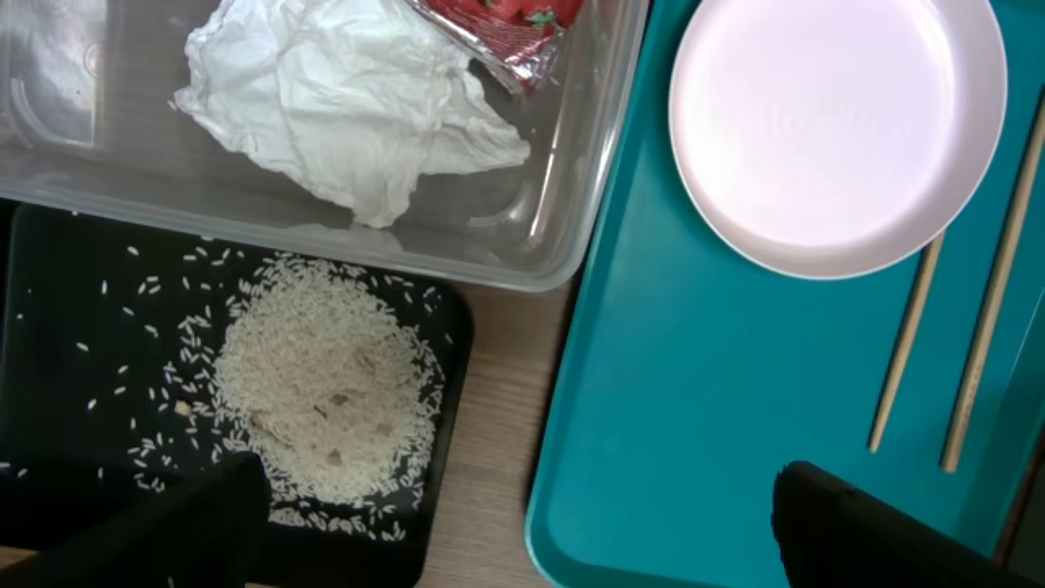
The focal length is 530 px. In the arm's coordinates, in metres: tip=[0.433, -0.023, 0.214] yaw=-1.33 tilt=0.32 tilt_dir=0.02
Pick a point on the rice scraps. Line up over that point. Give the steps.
Rice scraps: pixel (327, 384)
Spot straight below the gripper: (495, 301)
Error right in the image: about -0.099 m
Error up in the image: about -0.049 m
Image right, in the arm's axes = (cos(yaw), sin(yaw)) = (cos(-1.33), sin(-1.33)) = (0.238, -0.971)
Image up, in the arm's axes = (-sin(yaw), cos(yaw)) = (0.971, 0.238)
Move = error right * image right + error up * image up = -0.099 * (0.238, -0.971) + (-0.049) * (0.971, 0.238) = (-0.071, 0.084) m
Goal = tip + move = (0.433, -0.023) + (-0.071, 0.084) = (0.362, 0.061) m
Distance to move = sqrt((-0.071)^2 + 0.084^2) = 0.110 m
Lined up before the move (within 0.02 m)? 0.110 >= 0.02, so no
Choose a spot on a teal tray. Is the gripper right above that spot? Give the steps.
Teal tray: pixel (686, 407)
Spot straight below the gripper: (495, 301)
Error right in the image: about 0.118 m
Error up in the image: about -0.066 m
Image right, in the arm's axes = (cos(yaw), sin(yaw)) = (cos(-1.33), sin(-1.33)) = (0.238, -0.971)
Image up, in the arm's axes = (-sin(yaw), cos(yaw)) = (0.971, 0.238)
Move = error right * image right + error up * image up = 0.118 * (0.238, -0.971) + (-0.066) * (0.971, 0.238) = (-0.036, -0.130) m
Goal = tip + move = (0.433, -0.023) + (-0.036, -0.130) = (0.397, -0.153) m
Distance to move = sqrt((-0.036)^2 + (-0.130)^2) = 0.135 m
Lined up (within 0.02 m)? 0.135 >= 0.02, so no
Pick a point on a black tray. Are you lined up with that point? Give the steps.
Black tray: pixel (67, 260)
Spot straight below the gripper: (495, 301)
Error right in the image: about -0.238 m
Error up in the image: about 0.023 m
Image right, in the arm's axes = (cos(yaw), sin(yaw)) = (cos(-1.33), sin(-1.33)) = (0.238, -0.971)
Image up, in the arm's axes = (-sin(yaw), cos(yaw)) = (0.971, 0.238)
Move = error right * image right + error up * image up = -0.238 * (0.238, -0.971) + 0.023 * (0.971, 0.238) = (-0.034, 0.237) m
Goal = tip + move = (0.433, -0.023) + (-0.034, 0.237) = (0.399, 0.214) m
Distance to move = sqrt((-0.034)^2 + 0.237^2) = 0.239 m
Lined up (within 0.02 m)? 0.239 >= 0.02, so no
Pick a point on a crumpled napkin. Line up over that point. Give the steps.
Crumpled napkin: pixel (353, 98)
Spot straight below the gripper: (495, 301)
Error right in the image: about -0.069 m
Error up in the image: about 0.104 m
Image right, in the arm's axes = (cos(yaw), sin(yaw)) = (cos(-1.33), sin(-1.33)) = (0.238, -0.971)
Image up, in the arm's axes = (-sin(yaw), cos(yaw)) = (0.971, 0.238)
Move = error right * image right + error up * image up = -0.069 * (0.238, -0.971) + 0.104 * (0.971, 0.238) = (0.085, 0.092) m
Goal = tip + move = (0.433, -0.023) + (0.085, 0.092) = (0.518, 0.069) m
Distance to move = sqrt(0.085^2 + 0.092^2) = 0.125 m
Lined up before the move (within 0.02 m)? 0.125 >= 0.02, so no
